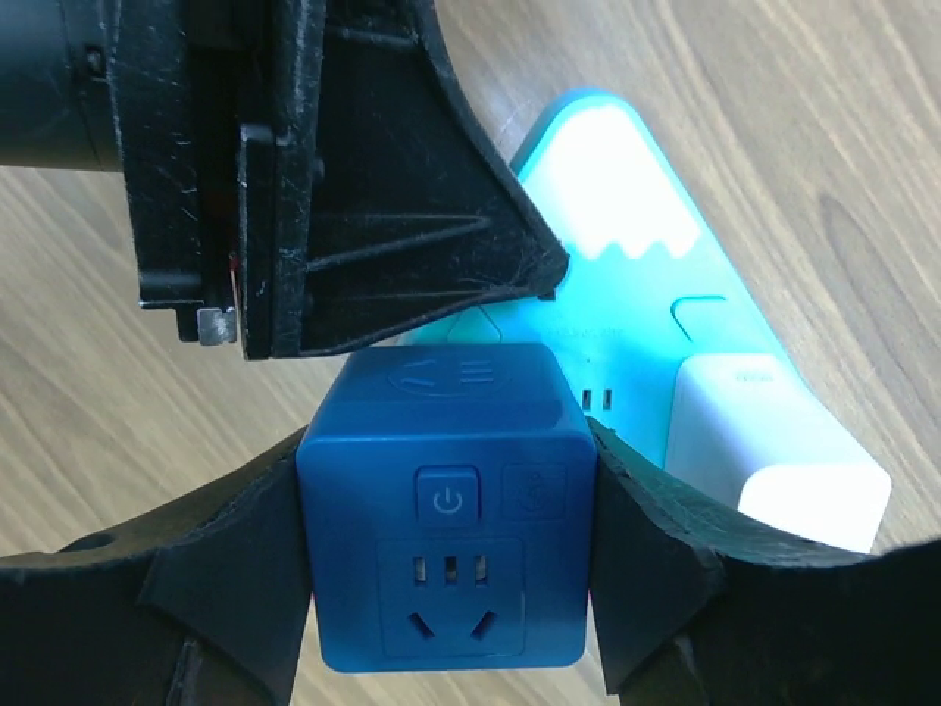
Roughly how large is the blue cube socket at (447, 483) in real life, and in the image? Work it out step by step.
Actual span ≈ 7.6 cm
Edge pixels: (444, 345), (452, 669)
Span in pixels = √((452 − 444)² + (669 − 345)²) = 324 px
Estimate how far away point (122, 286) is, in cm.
22.0
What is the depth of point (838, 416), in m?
0.217
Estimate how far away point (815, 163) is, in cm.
19.9
